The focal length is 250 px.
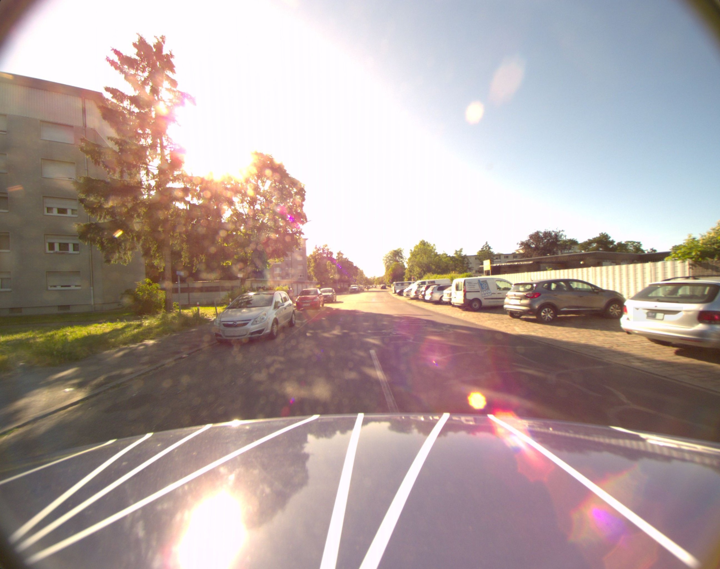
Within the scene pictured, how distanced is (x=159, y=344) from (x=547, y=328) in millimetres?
12694

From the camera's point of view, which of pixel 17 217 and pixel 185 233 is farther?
pixel 17 217

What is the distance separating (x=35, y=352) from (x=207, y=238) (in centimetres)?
972

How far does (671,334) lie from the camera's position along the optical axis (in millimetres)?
4733

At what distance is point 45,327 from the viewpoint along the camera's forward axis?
12.3 m

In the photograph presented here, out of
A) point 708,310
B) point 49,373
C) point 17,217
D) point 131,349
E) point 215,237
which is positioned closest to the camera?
point 708,310

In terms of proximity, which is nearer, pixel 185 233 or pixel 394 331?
pixel 394 331

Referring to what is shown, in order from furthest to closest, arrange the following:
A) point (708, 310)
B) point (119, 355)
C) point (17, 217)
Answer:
1. point (17, 217)
2. point (119, 355)
3. point (708, 310)

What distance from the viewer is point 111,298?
802 inches

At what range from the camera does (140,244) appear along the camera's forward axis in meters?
14.6

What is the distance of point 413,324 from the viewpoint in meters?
10.4

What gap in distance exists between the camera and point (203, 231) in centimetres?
1528

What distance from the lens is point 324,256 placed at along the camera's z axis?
259 ft

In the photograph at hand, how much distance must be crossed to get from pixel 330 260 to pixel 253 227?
40.8 metres

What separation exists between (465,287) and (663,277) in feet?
24.0

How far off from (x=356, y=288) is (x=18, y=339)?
49649 millimetres

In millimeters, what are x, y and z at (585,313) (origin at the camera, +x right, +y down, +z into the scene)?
(8018, 938, 9027)

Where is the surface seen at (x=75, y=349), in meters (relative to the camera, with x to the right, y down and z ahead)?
(-6.77, 1.46, 6.00)

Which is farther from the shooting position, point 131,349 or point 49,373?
point 131,349

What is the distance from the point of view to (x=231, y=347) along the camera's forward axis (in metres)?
7.39

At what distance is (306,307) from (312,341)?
9444 mm

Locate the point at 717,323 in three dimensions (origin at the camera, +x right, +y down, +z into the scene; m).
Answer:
(5.96, 0.61, 4.23)

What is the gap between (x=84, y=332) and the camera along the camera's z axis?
10.6 metres
